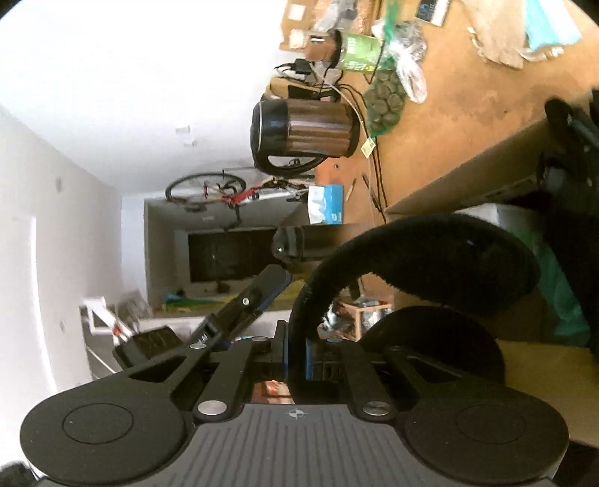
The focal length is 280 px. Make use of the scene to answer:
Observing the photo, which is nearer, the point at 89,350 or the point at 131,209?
the point at 89,350

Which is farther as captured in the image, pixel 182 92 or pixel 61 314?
pixel 61 314

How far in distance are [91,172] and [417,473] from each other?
2.508 m

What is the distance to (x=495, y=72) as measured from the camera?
0.223m

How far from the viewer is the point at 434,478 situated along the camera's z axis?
1.42 inches

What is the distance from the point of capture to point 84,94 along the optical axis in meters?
0.866

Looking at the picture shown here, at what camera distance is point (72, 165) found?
146.1 centimetres

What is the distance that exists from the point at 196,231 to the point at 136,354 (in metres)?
4.549

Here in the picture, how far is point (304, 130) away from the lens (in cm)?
61.6

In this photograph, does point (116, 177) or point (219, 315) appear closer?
point (219, 315)

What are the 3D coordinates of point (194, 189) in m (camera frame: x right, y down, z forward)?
(-0.969, -0.671, 2.514)

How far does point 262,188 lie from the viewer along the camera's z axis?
213.2 centimetres

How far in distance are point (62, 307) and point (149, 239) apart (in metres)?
1.701

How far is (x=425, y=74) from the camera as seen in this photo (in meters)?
0.354

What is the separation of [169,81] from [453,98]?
1187mm

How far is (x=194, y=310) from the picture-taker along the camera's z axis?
7.540 ft

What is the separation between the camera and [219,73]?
3.292ft

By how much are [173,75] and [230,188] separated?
4.096ft

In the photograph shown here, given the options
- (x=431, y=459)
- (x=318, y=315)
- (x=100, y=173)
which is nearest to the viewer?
(x=431, y=459)

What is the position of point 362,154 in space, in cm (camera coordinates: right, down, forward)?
(16.1, -25.6, 63.4)

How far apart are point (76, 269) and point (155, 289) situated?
1.514 m

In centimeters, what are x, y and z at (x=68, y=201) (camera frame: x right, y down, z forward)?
(-160.7, -41.1, 147.5)

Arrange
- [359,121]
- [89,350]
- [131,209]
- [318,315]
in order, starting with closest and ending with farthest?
1. [318,315]
2. [359,121]
3. [89,350]
4. [131,209]
